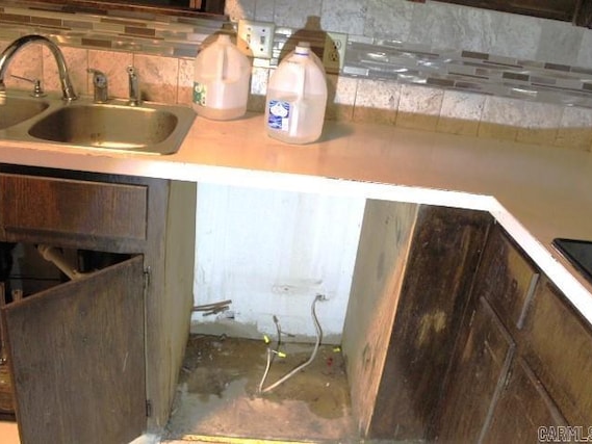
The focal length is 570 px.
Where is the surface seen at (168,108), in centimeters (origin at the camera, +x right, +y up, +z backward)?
(-37, 33, -166)

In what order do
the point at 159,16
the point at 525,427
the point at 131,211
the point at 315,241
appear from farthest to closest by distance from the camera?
1. the point at 315,241
2. the point at 159,16
3. the point at 131,211
4. the point at 525,427

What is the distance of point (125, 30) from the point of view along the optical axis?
165cm

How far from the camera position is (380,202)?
1.76 m

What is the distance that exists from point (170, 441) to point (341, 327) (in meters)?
0.76

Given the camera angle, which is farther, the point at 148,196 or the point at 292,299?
the point at 292,299

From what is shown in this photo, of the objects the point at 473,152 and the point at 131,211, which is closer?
the point at 131,211

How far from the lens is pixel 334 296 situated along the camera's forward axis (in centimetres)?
206

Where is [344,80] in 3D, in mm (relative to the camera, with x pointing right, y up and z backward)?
(149, 431, -1736)

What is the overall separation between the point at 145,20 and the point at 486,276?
116 cm

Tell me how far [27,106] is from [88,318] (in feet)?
2.37

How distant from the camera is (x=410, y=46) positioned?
171cm

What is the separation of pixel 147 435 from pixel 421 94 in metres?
1.29

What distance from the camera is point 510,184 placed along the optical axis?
1393mm

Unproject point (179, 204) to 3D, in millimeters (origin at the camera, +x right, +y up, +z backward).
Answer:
(-306, 46, -1494)

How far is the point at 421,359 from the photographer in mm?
1516

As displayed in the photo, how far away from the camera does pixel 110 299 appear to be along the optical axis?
1.30 m

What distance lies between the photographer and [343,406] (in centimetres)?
184

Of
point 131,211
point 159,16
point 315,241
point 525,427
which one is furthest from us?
point 315,241

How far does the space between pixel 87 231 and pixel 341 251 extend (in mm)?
950

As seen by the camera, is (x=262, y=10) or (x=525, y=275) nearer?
(x=525, y=275)

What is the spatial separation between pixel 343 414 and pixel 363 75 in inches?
41.8

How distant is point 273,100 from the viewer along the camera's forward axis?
4.87 feet
